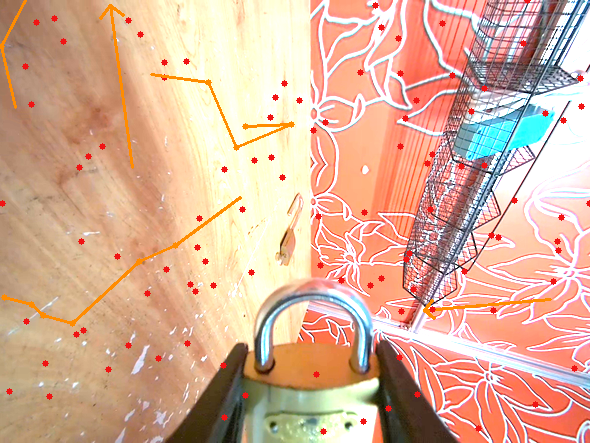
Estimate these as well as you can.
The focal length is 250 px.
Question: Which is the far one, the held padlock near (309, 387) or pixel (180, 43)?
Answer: pixel (180, 43)

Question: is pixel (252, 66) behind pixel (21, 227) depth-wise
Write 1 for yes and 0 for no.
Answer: 1

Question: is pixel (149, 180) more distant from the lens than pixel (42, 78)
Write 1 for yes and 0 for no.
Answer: 1

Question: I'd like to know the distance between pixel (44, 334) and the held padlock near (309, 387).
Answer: 15.0cm

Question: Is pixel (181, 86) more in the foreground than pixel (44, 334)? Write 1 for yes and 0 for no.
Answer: 0

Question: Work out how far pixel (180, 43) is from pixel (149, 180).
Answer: 9.7cm

